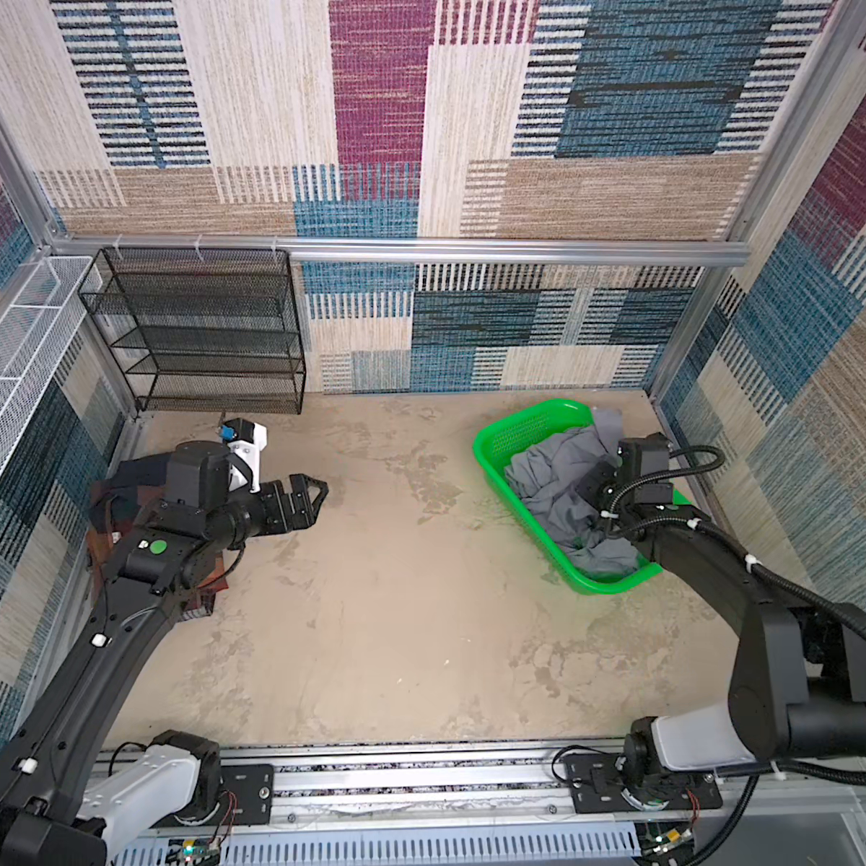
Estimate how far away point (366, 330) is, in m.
1.147
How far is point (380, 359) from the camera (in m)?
1.203
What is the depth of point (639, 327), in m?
1.153
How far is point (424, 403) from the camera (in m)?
1.229
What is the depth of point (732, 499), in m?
1.028
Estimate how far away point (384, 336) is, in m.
1.160
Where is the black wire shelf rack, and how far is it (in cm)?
(237, 346), 116.8 cm
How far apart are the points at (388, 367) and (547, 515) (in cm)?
48.0
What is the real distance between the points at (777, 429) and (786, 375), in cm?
9.0
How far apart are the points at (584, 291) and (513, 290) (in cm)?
14.2
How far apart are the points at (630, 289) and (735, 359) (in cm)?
23.1
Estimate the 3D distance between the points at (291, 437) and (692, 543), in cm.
79.5
